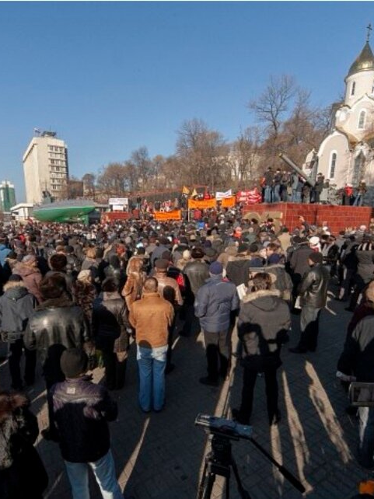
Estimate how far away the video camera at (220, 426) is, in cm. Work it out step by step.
Edges: (195, 418), (253, 435)
Actual span ≈ 38.9 cm
Apparent span = √((253 − 195)² + (435 − 418)²) = 60 px
Focal length ≈ 300 px
Distance = focal length × actual span ÷ apparent span = 300 × 38.9 ÷ 60 = 194.5 cm
